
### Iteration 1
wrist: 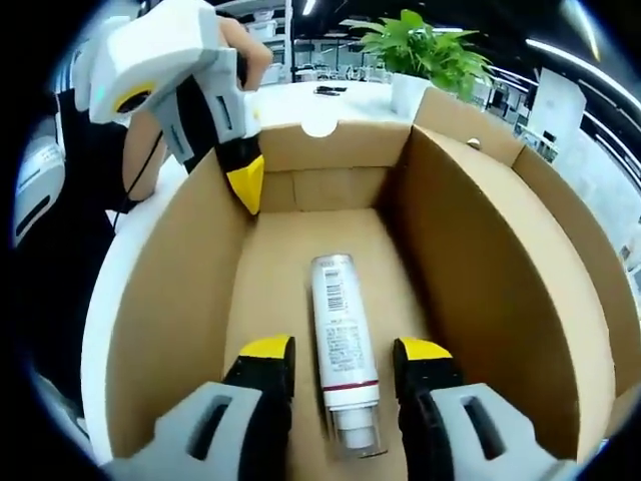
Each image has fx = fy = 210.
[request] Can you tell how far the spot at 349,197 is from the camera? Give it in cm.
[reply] about 19.7 centimeters
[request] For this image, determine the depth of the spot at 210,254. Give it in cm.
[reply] about 11.8 centimeters
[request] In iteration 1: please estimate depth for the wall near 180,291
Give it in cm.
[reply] about 8.3 centimeters
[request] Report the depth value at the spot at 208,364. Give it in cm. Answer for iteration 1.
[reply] about 9.3 centimeters

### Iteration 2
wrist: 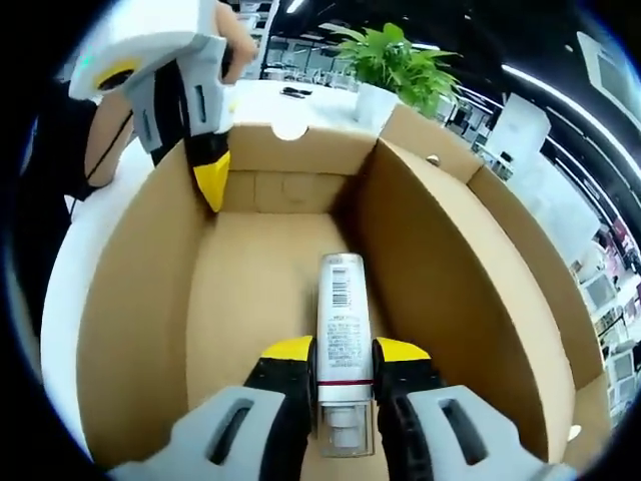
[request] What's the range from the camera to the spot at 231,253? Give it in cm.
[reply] about 16.0 centimeters
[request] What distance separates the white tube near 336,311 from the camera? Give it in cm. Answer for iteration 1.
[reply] about 11.0 centimeters
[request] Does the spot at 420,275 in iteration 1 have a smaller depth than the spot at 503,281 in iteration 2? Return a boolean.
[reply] false

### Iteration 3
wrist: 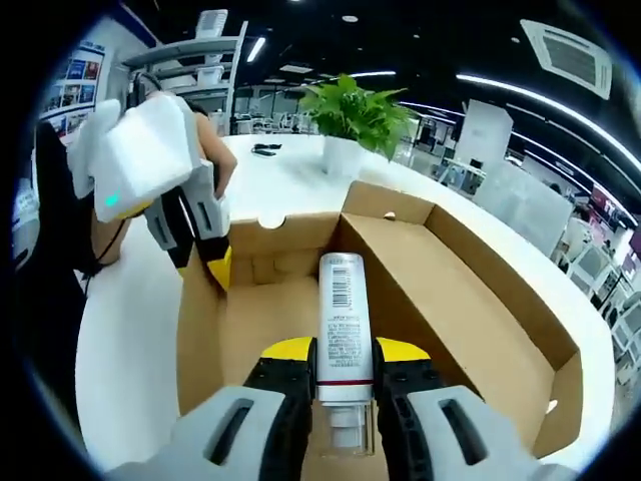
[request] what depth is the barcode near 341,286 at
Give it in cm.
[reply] about 12.0 centimeters
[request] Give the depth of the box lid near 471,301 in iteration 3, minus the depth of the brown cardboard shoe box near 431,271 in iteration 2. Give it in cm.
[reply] 5.1 centimeters

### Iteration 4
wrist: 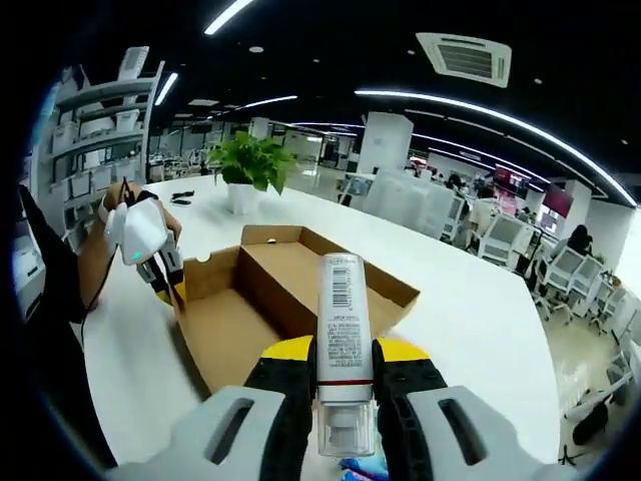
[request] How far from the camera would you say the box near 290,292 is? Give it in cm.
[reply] about 28.6 centimeters
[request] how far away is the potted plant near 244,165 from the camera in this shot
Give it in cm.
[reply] about 68.2 centimeters
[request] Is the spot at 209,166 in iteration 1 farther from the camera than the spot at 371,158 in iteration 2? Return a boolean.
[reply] false

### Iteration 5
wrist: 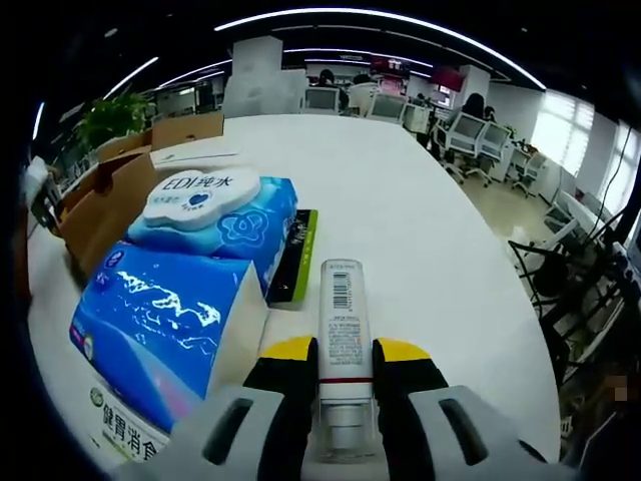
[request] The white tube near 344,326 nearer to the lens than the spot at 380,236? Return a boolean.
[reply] true
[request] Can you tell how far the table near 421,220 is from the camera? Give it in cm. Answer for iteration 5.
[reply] about 23.9 centimeters
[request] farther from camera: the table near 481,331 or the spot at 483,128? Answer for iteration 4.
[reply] the spot at 483,128
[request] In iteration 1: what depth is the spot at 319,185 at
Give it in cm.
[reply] about 18.2 centimeters
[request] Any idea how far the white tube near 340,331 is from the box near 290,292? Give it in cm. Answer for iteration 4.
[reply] about 19.4 centimeters
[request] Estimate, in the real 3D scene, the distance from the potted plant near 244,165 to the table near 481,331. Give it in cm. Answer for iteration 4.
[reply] about 88.0 centimeters
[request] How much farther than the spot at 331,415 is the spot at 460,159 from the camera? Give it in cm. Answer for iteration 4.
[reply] about 444.1 centimeters
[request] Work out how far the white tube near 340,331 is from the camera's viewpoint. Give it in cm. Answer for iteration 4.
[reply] about 10.3 centimeters
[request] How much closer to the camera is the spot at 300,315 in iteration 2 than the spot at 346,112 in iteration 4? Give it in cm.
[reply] 462.7 centimeters
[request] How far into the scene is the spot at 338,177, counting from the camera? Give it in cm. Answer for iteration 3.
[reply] about 64.6 centimeters
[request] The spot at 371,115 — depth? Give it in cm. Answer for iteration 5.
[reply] about 206.2 centimeters
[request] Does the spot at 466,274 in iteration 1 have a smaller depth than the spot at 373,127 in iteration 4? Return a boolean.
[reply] true
